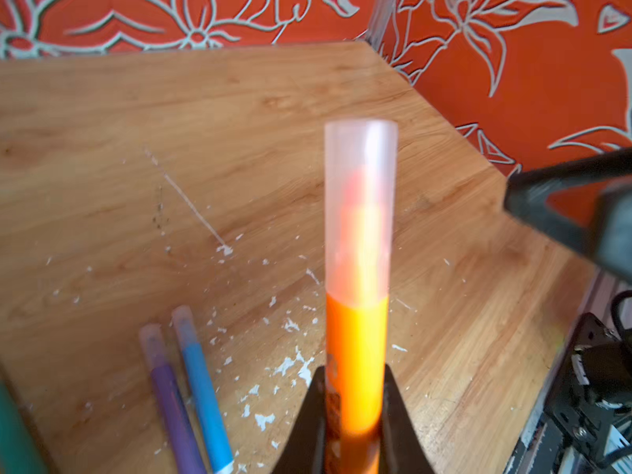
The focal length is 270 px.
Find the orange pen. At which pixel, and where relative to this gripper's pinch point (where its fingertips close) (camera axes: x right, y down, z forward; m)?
[356, 348], offset (-0.002, -0.024, -0.035)

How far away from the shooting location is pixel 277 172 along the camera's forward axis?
1.287ft

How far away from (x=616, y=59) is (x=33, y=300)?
2.717 feet

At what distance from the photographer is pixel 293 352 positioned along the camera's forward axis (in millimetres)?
279

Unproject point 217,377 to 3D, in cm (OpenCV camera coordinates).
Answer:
(-8.7, 11.9, 25.9)

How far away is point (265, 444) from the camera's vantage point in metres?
0.241

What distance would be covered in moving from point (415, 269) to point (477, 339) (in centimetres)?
11.2

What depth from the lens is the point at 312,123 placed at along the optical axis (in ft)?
1.512

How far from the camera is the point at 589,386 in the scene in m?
0.308

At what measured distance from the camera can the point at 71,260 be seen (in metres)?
0.284

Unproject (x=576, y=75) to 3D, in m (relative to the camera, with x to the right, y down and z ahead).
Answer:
(0.483, -0.280, 0.428)

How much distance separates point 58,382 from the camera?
239 millimetres

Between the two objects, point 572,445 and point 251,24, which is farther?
point 251,24

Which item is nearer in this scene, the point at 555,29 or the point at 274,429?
the point at 274,429

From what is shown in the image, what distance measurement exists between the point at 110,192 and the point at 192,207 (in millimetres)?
85

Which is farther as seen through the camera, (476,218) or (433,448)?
(476,218)

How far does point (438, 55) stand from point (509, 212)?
2.246 ft

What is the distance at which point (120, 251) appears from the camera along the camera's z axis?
0.297 meters
